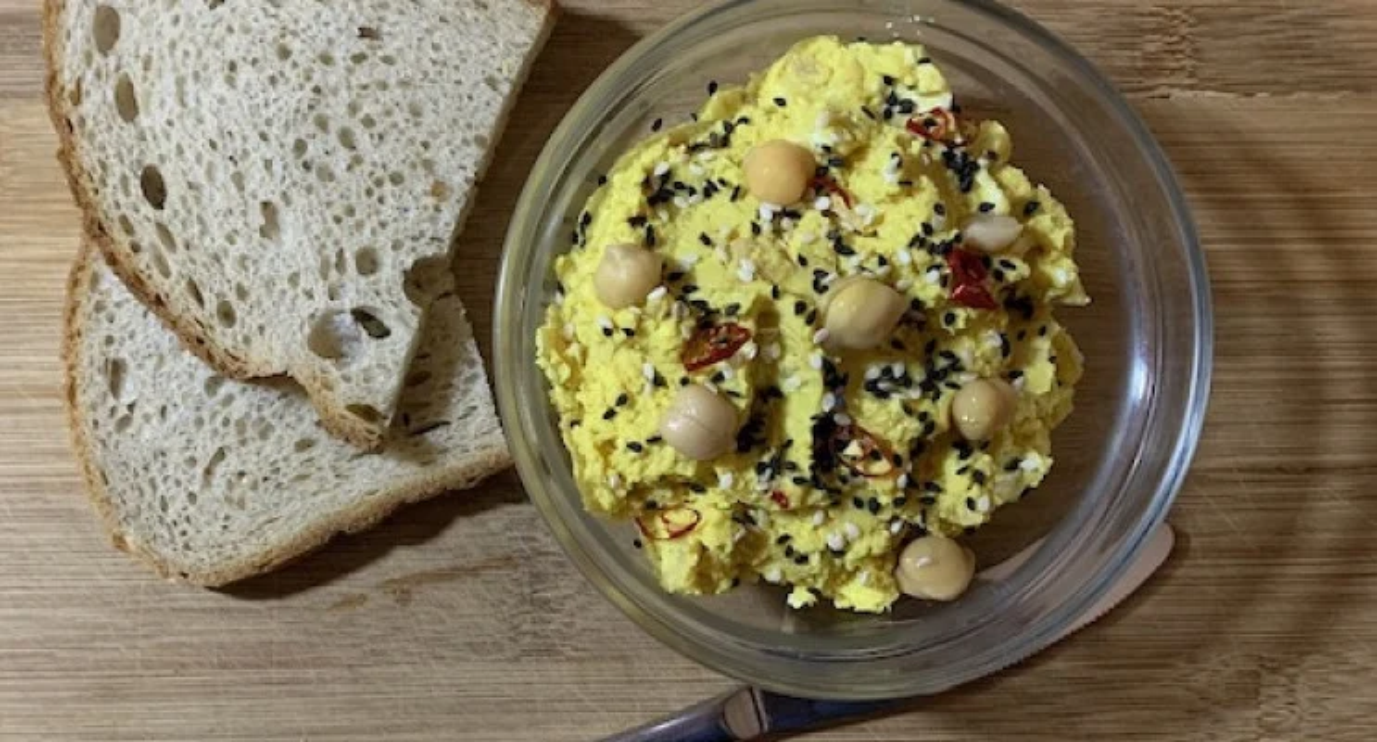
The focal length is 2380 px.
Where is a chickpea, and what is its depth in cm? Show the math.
Position in the image: (862, 312)
Edge pixels: (823, 325), (905, 299)
Size in the image = sqrt((905 - 823)**2 + (325 - 299)**2) = 86 px
Real size ~ 1.3 cm
Distance from the camera = focal length * real size / size in the image = 2380 * 1.3 / 86 = 36.0 cm
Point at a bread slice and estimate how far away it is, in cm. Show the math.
Position in the image: (251, 442)
Edge pixels: (73, 427), (506, 460)
Size in the image = sqrt((506 - 73)**2 + (460 - 427)**2) = 434 px
Real size ~ 8.0 cm
Distance from the camera = focal length * real size / size in the image = 2380 * 8.0 / 434 = 43.9 cm
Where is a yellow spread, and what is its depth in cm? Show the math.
Position in the image: (788, 360)
Edge pixels: (682, 588), (938, 71)
Size in the image = sqrt((938 - 682)**2 + (588 - 71)**2) = 577 px
Real size ~ 9.3 cm
Distance from the camera = focal length * real size / size in the image = 2380 * 9.3 / 577 = 38.4 cm
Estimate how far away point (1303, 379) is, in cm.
44.1
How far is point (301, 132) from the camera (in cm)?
43.2
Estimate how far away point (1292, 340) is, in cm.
44.1
